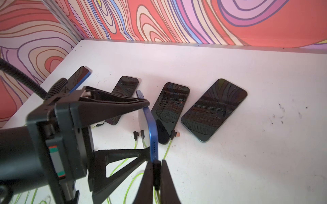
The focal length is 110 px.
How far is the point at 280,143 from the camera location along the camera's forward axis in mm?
207

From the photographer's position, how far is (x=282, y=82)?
10.10 inches

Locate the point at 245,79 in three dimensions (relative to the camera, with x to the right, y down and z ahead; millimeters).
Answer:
(216, -51, 282)

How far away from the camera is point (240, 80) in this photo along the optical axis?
28.4 centimetres

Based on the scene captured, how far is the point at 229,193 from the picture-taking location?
194 millimetres

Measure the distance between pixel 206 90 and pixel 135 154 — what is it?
0.706ft

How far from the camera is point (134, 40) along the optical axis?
0.516m

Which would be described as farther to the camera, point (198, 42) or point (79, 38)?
point (79, 38)

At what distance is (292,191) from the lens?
17.7 centimetres

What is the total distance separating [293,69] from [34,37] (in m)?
0.915

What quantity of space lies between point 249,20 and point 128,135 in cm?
42.3

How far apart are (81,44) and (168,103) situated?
0.586m

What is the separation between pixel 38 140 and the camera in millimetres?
89

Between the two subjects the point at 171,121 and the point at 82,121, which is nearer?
the point at 82,121

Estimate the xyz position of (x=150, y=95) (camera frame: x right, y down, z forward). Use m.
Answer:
(-0.021, -0.017, 0.331)

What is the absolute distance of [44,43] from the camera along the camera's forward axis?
0.539 m

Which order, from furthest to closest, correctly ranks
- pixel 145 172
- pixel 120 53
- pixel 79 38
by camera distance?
1. pixel 79 38
2. pixel 120 53
3. pixel 145 172
